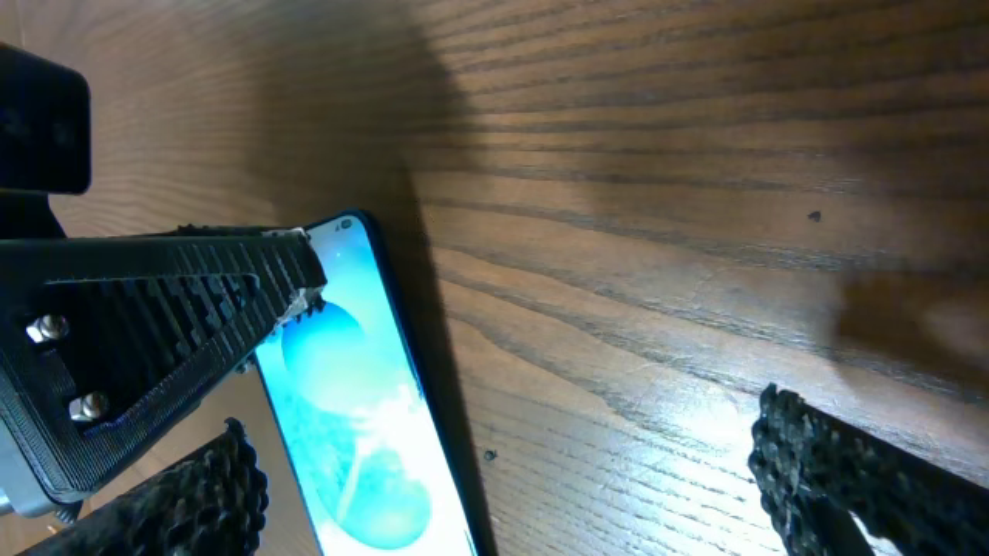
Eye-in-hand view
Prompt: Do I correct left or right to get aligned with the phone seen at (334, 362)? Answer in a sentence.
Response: The phone seen at (334, 362) is positioned to the gripper's left.

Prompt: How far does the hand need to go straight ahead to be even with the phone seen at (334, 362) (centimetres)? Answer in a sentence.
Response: Depth-wise, along the approach, the phone seen at (334, 362) lies in front of the fingers by 8.4 cm.

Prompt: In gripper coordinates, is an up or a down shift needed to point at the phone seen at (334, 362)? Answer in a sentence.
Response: For pointing at the phone seen at (334, 362), the required vertical shift in the gripper frame is down.

